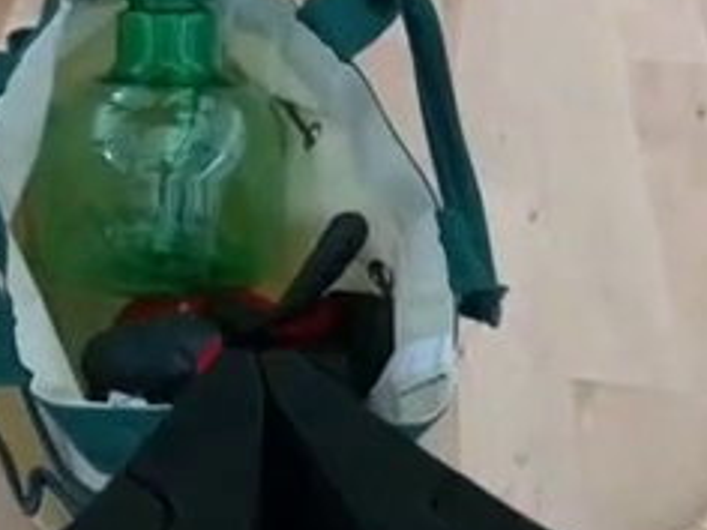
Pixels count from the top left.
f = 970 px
> Between pixel (310, 402) and pixel (570, 267), which is nearer the lens?
[A] pixel (310, 402)
[B] pixel (570, 267)
A
> Between pixel (612, 91) and pixel (528, 438), which is nearer the lens?
[A] pixel (612, 91)
[B] pixel (528, 438)
B
> Between pixel (474, 91) and pixel (645, 369), which is nearer the lens?
[A] pixel (645, 369)
[B] pixel (474, 91)
A
> What depth would a depth sensor at the camera report for pixel (567, 270)?
[A] 21.2 centimetres
[B] 97.7 centimetres
[C] 45.5 centimetres
C
